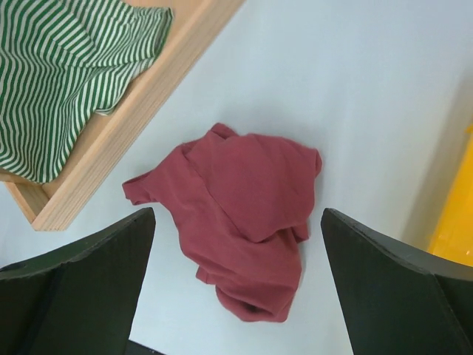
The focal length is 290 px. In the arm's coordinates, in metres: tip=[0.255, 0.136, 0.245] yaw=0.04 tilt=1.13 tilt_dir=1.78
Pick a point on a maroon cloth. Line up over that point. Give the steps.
Maroon cloth: pixel (237, 194)
Where the gripper would land: (298, 228)
Error right in the image ~ -0.059 m
Error up in the image ~ 0.037 m
Image right, in the arm's axes = (cos(yaw), sin(yaw)) = (cos(0.04), sin(0.04)) = (0.999, 0.040)
Image up, in the arm's axes = (-sin(yaw), cos(yaw)) = (-0.040, 0.999)
Move = error right * image right + error up * image up = -0.059 * (0.999, 0.040) + 0.037 * (-0.040, 0.999) = (-0.060, 0.035) m
Goal = tip + move = (0.255, 0.136) + (-0.060, 0.035) = (0.195, 0.171) m
Length of the move = sqrt((-0.060)**2 + 0.035**2) = 0.069 m
Already lined up (within 0.02 m)? 0.069 >= 0.02, so no
